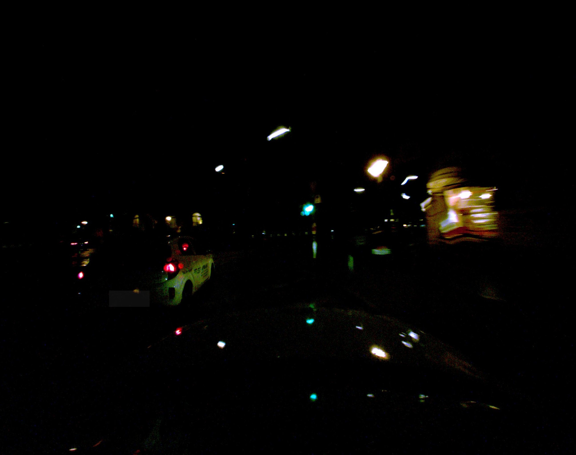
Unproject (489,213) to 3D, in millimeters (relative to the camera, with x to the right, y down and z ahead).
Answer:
(6178, -396, 6733)

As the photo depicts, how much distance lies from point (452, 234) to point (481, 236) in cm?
94

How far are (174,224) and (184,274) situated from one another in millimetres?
33441

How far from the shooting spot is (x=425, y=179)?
29.3 feet

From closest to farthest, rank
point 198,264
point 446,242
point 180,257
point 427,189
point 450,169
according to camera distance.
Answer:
1. point 180,257
2. point 198,264
3. point 450,169
4. point 427,189
5. point 446,242

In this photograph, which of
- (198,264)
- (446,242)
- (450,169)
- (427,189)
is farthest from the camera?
(446,242)

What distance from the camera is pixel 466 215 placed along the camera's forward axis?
7.81 m

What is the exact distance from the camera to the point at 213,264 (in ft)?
20.5

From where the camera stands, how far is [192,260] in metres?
4.50

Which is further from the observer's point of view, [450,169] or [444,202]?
[444,202]

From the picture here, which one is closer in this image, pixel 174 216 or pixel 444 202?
pixel 444 202

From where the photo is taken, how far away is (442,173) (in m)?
7.35

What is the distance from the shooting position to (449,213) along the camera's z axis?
988 centimetres

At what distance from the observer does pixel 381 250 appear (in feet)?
24.8

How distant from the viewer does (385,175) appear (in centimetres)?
746

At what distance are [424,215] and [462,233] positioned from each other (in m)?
1.51

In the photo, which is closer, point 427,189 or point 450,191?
point 427,189

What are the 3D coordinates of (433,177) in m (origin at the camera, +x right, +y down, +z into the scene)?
(5.00, -1.70, 7.62)

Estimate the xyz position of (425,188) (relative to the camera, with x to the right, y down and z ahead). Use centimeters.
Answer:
(478, -133, 770)

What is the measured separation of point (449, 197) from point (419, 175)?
1486 millimetres

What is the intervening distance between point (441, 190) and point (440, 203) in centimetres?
162

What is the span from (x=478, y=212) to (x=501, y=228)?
1.65 m

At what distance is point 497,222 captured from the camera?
264 inches
